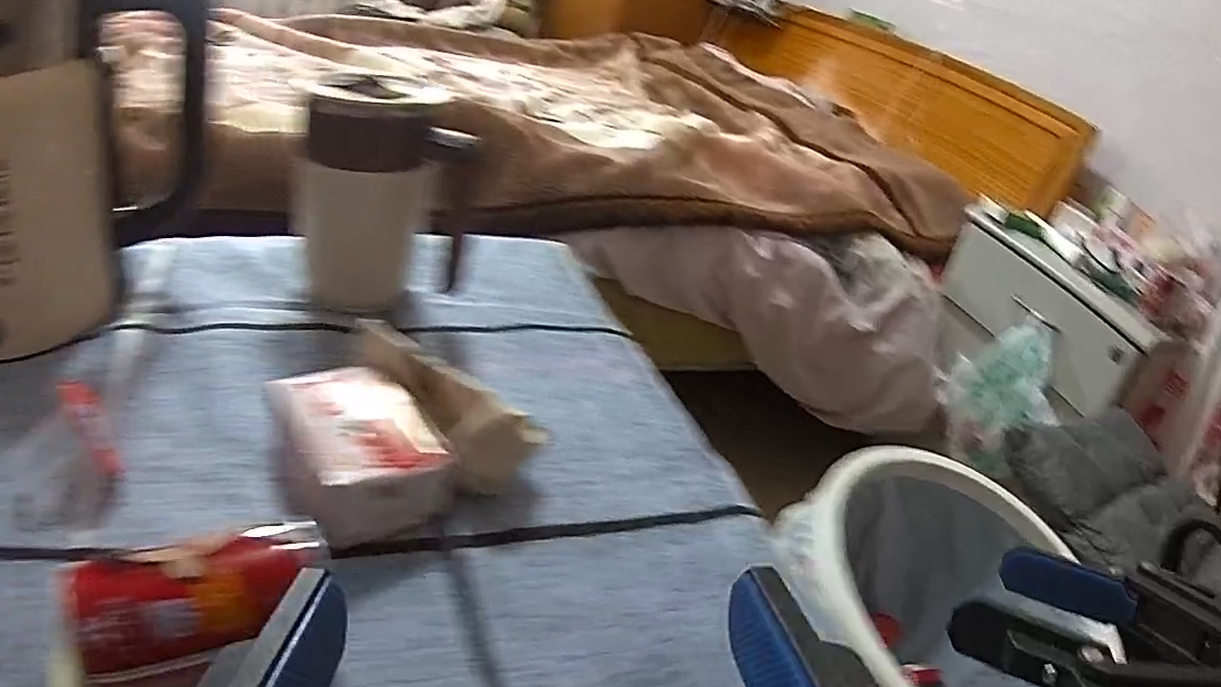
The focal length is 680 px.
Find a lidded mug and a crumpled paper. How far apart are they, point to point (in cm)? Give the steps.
Lidded mug: at (368, 195), depth ~ 36.1 cm
Crumpled paper: at (467, 405), depth ~ 28.2 cm
Offset in the image plane ~ 13.4 cm
Depth offset = 36.1 - 28.2 = 7.9 cm
Straight-line distance = sqrt(offset in the image plane**2 + depth offset**2) = sqrt(13.4**2 + 7.9**2) = 15.6 cm
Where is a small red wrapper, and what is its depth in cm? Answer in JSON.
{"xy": [93, 427], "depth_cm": 24.1}
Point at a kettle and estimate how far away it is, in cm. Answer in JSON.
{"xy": [26, 173], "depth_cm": 26.3}
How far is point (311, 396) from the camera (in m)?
0.279
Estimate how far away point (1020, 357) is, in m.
0.830
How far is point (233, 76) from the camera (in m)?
1.078
